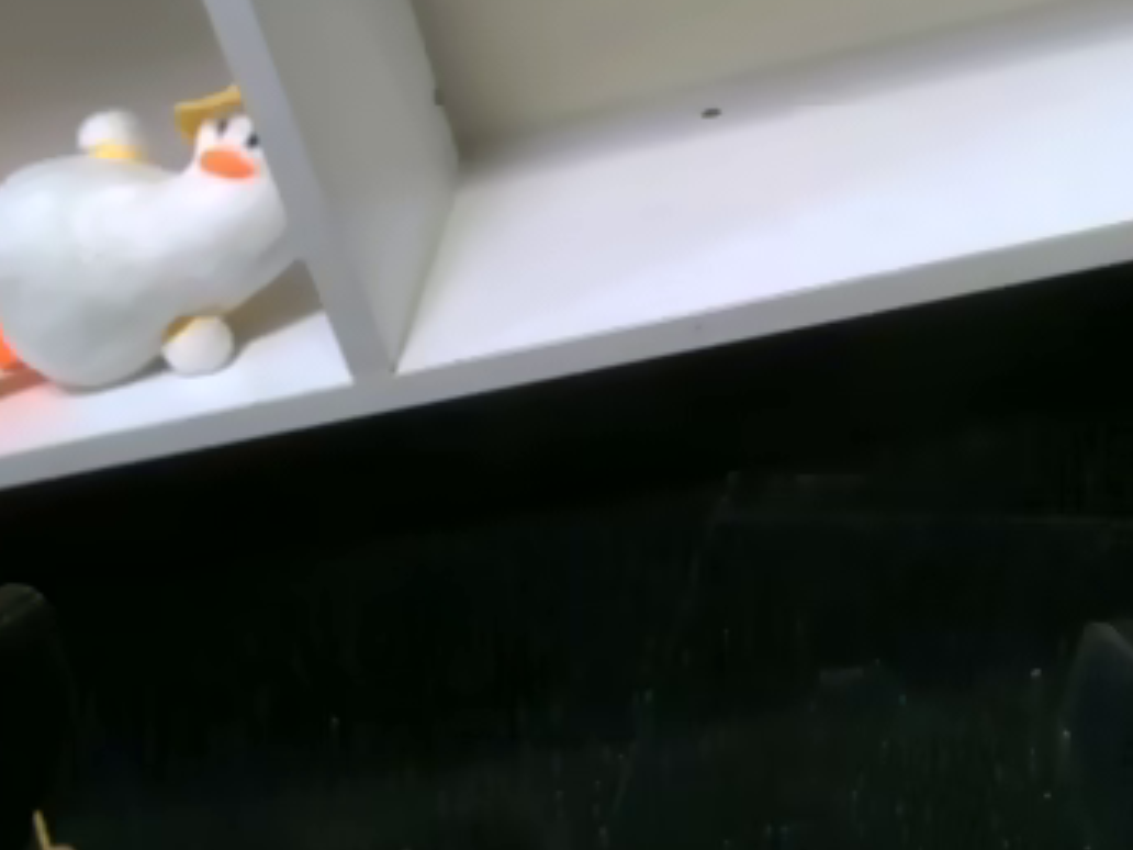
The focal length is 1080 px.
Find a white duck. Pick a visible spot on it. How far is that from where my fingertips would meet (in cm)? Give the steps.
Where the fingertips would meet: at (580, 618), depth ≈ 9.9 cm
White duck: at (126, 248), depth ≈ 33.6 cm
Ahead = object depth - fingertip depth = 33.6 - 9.9 = 23.7 cm
Right of the fingertips ≈ -14.1 cm
Down from the fingertips ≈ -4.3 cm
Straight-line distance = √(ahead² + right² + down²) = √(23.7² + (-14.1)² + (-4.3)²) = 27.9 cm
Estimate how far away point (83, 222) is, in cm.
33.7
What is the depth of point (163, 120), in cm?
44.2
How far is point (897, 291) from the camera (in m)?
0.309
